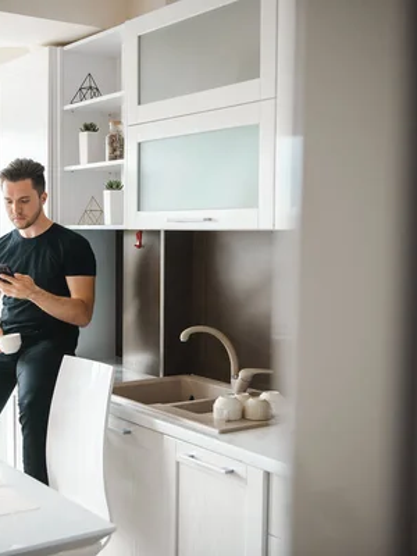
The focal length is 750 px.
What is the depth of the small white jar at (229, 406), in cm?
236.5
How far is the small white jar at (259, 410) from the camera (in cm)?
236.9
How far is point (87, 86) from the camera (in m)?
3.451
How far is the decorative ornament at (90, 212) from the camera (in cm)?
349.4
